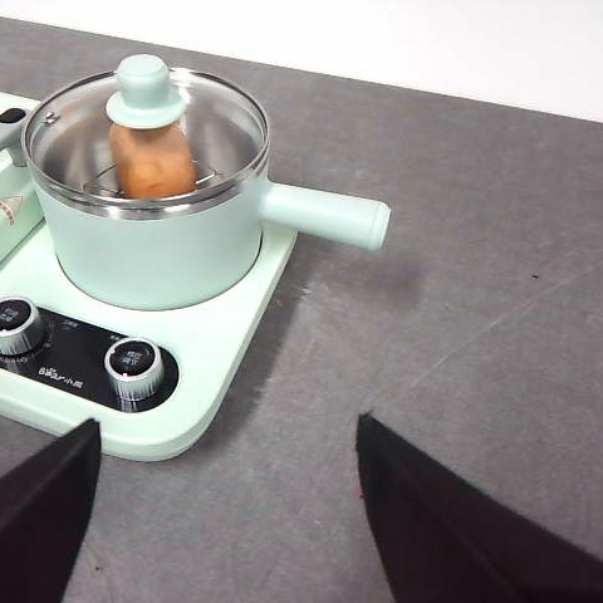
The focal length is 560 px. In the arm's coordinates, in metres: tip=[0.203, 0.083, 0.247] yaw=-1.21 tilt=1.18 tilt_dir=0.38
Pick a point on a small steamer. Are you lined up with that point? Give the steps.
Small steamer: pixel (156, 245)
Going straight down, the gripper lands: below the picture
Error right in the picture: about -0.049 m
Error up in the picture: about 0.198 m
Picture right, in the arm's axes = (cos(yaw), sin(yaw)) = (cos(-1.21), sin(-1.21)) = (0.353, -0.936)
Picture up, in the arm's axes = (-sin(yaw), cos(yaw)) = (0.936, 0.353)
Move = error right * picture right + error up * picture up = -0.049 * (0.353, -0.936) + 0.198 * (0.936, 0.353) = (0.168, 0.116) m
Goal = tip + move = (0.203, 0.083) + (0.168, 0.116) = (0.371, 0.199) m
Distance to move = sqrt(0.168^2 + 0.116^2) = 0.204 m
Lined up (within 0.02 m)? 0.204 >= 0.02, so no
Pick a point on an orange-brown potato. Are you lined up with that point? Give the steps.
Orange-brown potato: pixel (152, 158)
Going straight down, the gripper lands: below the picture
Error right in the picture: about -0.053 m
Error up in the picture: about 0.256 m
Picture right, in the arm's axes = (cos(yaw), sin(yaw)) = (cos(-1.21), sin(-1.21)) = (0.353, -0.936)
Picture up, in the arm's axes = (-sin(yaw), cos(yaw)) = (0.936, 0.353)
Move = error right * picture right + error up * picture up = -0.053 * (0.353, -0.936) + 0.256 * (0.936, 0.353) = (0.221, 0.140) m
Goal = tip + move = (0.203, 0.083) + (0.221, 0.140) = (0.424, 0.223) m
Distance to move = sqrt(0.221^2 + 0.140^2) = 0.262 m
Lined up (within 0.02 m)? 0.262 >= 0.02, so no
